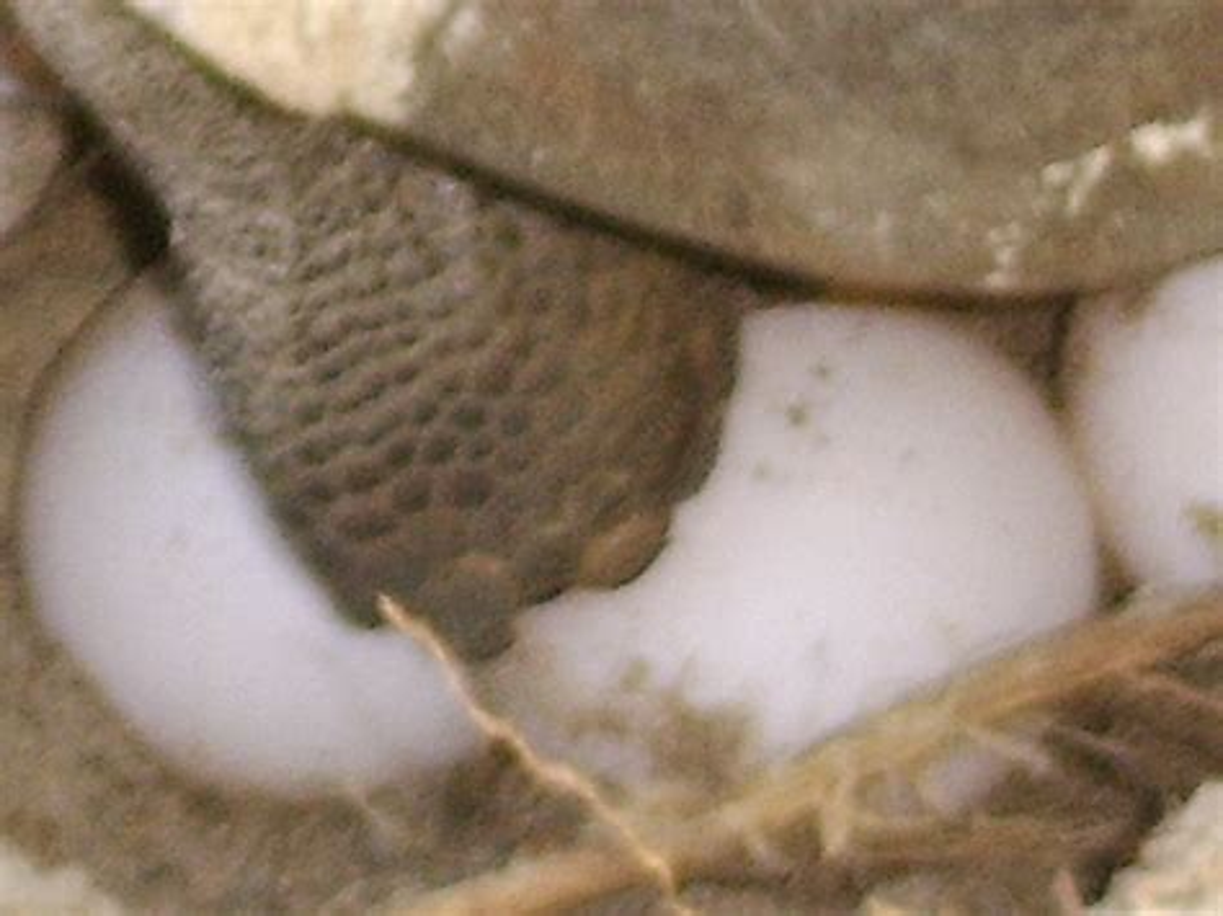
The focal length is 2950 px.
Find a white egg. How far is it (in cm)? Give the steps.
Position in the image: (821, 556)
Edge pixels: (543, 741), (1043, 406)
Size in pixels = sqrt((1043 - 543)**2 + (741 - 406)**2) = 602 px
Actual size ~ 4.2 cm
Distance from the camera = focal length * actual size / size in pixels = 2950 * 4.2 / 602 = 20.6 cm
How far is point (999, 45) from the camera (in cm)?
18.5
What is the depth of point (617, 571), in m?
0.202
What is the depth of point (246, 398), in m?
0.200
